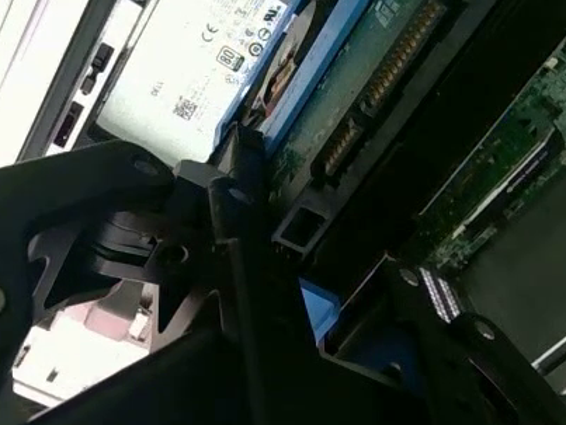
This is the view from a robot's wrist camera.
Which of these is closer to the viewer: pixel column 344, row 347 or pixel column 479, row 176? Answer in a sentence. That would be pixel column 344, row 347.
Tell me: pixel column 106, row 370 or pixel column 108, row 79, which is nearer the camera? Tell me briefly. pixel column 108, row 79
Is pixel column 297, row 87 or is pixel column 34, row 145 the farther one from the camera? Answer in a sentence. Pixel column 34, row 145 is deeper.
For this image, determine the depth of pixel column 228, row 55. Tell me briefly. About 26.8 centimeters from the camera.
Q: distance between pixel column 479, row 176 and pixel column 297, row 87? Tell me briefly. Around 29.3 centimeters, point to point.
